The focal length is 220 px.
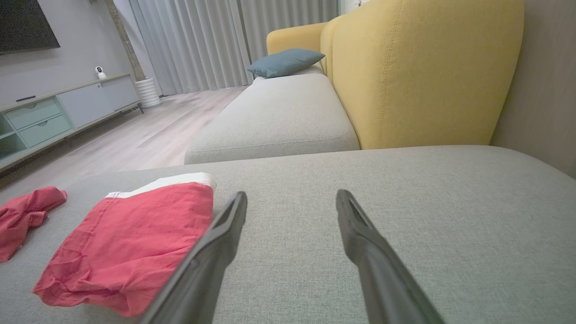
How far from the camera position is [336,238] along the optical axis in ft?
0.866

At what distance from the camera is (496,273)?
0.207 metres

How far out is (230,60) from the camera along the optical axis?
345.9cm

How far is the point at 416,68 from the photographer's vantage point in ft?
1.516

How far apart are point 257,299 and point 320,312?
0.206 feet

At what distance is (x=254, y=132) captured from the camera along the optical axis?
0.692m

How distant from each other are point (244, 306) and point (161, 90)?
449.5 centimetres

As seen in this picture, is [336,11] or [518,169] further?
[336,11]

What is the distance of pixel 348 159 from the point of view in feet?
1.431

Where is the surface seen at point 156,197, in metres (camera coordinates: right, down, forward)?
(-0.166, 0.021, 0.278)

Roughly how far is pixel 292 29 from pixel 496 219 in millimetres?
2907

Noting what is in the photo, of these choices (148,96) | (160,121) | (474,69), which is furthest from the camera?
(148,96)

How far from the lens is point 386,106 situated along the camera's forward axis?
1.730 ft

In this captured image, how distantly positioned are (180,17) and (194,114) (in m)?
1.935

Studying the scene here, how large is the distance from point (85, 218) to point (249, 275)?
21.5cm

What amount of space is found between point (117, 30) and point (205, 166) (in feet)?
11.763

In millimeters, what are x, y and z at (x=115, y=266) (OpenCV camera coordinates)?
(-179, 90, 224)

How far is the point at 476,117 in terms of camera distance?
506mm

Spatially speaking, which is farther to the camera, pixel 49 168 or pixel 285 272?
pixel 49 168

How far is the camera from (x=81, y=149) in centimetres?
196.4

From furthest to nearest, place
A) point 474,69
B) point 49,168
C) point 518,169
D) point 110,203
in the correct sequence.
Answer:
point 49,168 → point 474,69 → point 518,169 → point 110,203

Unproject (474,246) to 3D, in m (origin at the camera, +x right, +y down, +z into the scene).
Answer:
(0.202, 0.072, 0.235)

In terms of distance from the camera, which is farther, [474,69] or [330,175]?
[474,69]
